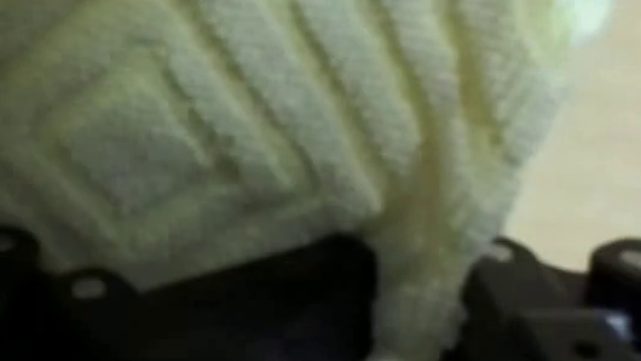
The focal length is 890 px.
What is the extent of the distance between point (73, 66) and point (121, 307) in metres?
0.039

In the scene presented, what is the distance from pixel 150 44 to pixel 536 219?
0.116 metres

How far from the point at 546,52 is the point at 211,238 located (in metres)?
0.057

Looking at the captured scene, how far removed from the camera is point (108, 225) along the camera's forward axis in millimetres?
134

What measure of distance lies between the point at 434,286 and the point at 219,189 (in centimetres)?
3.6

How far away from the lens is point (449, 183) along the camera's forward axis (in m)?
0.138

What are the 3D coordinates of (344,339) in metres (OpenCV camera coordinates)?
(0.003, 0.024, 0.138)

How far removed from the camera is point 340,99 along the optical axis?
0.444 feet

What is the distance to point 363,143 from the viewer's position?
0.138 m

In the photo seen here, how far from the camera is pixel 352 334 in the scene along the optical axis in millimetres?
140

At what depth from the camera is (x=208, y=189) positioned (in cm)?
13.6

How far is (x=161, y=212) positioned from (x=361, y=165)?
32 millimetres

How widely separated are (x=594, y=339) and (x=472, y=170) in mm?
38

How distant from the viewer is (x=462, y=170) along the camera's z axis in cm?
13.8

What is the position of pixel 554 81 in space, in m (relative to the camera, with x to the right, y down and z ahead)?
(0.034, -0.015, 0.136)

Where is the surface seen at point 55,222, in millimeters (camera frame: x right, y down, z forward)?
(-41, 7, 133)

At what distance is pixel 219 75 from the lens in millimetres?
131

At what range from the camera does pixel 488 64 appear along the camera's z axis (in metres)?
0.135
